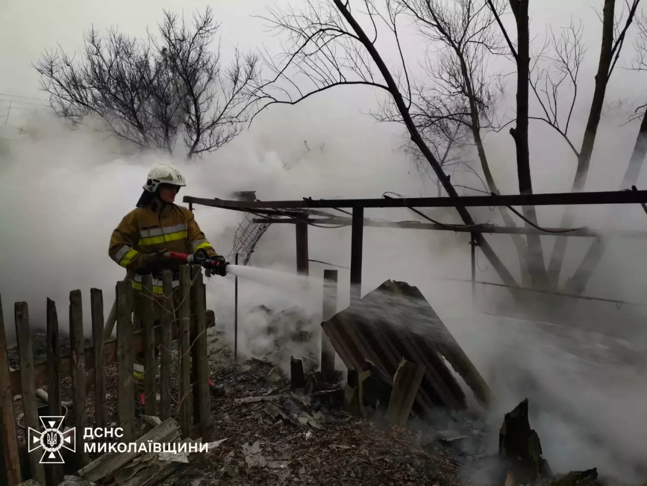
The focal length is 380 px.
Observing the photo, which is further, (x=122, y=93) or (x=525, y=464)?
(x=122, y=93)

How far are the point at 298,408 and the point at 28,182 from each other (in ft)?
35.0

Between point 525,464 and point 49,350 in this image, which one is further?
point 525,464

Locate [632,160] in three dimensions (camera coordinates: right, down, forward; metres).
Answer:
(4.47, -1.18, 5.52)

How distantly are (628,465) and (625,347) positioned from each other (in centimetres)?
147

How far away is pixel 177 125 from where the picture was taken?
549 inches

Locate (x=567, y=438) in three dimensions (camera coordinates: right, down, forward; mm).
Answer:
(2239, 1786, 3496)

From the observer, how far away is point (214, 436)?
3408 millimetres

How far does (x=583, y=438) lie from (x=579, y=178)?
4.11m

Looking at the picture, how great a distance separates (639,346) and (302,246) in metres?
4.44

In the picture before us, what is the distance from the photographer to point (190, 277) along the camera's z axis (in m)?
3.02

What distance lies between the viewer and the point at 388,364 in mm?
3938

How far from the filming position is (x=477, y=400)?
12.8ft

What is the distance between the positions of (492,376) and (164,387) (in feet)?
11.9

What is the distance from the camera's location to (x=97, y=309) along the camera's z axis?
8.10 ft

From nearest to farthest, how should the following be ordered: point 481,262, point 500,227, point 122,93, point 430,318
point 430,318 < point 500,227 < point 481,262 < point 122,93

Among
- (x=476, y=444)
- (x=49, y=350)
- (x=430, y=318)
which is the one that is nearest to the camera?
(x=49, y=350)

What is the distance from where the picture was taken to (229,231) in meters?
10.5

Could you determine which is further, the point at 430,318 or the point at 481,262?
the point at 481,262

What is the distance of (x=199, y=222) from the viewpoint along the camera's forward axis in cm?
988

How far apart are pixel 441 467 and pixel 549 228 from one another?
2892mm

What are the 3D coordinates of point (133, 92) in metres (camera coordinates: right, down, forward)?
(-6.61, -5.24, 13.31)

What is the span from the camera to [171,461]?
2.69 m
